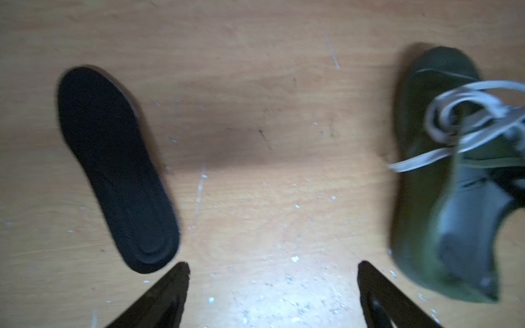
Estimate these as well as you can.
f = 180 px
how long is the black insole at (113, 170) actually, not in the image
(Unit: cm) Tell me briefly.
Looks like 23.8 cm.

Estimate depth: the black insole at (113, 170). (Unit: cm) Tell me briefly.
Close to 20.6 cm.

